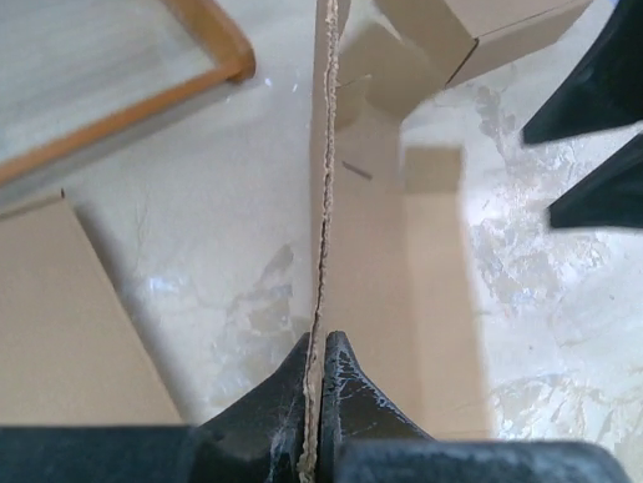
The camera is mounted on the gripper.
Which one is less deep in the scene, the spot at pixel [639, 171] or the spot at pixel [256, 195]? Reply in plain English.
Looks like the spot at pixel [639, 171].

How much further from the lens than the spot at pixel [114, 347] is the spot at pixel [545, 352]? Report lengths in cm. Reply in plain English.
By about 10.9 centimeters.

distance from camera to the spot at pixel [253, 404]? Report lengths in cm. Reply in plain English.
About 8.8 centimeters from the camera.

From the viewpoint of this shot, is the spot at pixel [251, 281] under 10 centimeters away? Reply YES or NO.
NO

